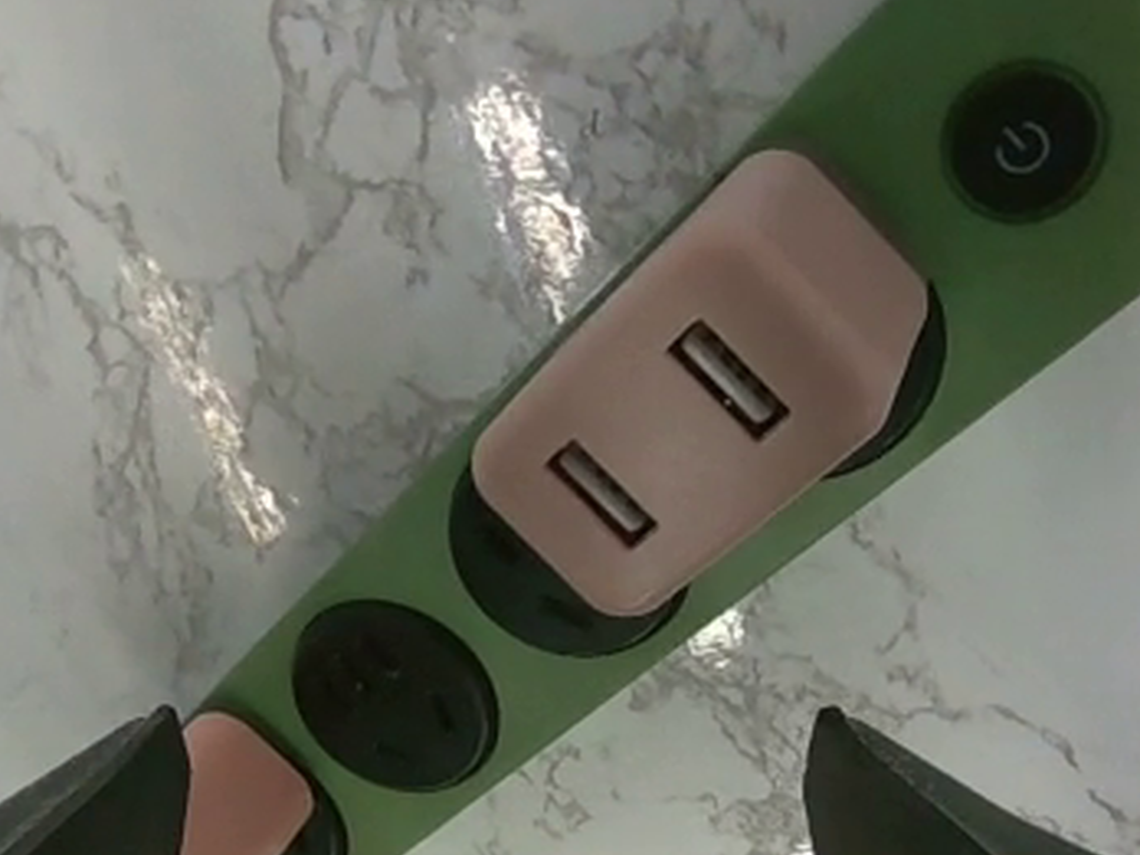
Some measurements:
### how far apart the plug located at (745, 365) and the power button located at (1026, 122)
Measured in 3D, the distance from the plug located at (745, 365) to the power button located at (1026, 122) is 50 mm.

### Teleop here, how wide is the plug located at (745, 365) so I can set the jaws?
The span of the plug located at (745, 365) from edge to edge is 26 mm.

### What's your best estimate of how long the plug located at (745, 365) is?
From one end to the other, the plug located at (745, 365) is roughly 47 mm.

